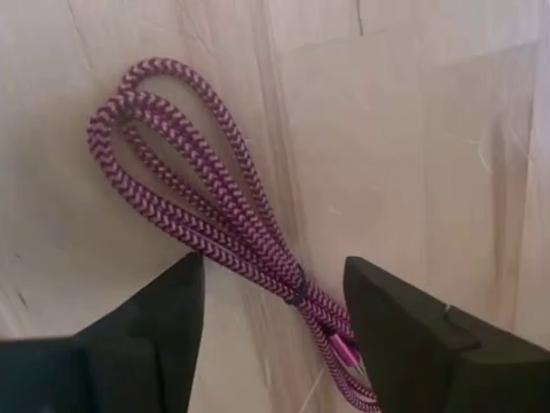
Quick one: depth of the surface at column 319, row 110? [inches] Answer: The depth is 4.2 in.
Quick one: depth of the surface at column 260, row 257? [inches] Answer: The depth is 4.2 in.
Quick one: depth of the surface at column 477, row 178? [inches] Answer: The depth is 5.4 in.
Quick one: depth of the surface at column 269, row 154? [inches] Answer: The depth is 4.2 in.
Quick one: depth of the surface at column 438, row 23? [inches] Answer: The depth is 4.4 in.
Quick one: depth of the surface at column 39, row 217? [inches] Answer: The depth is 3.5 in.
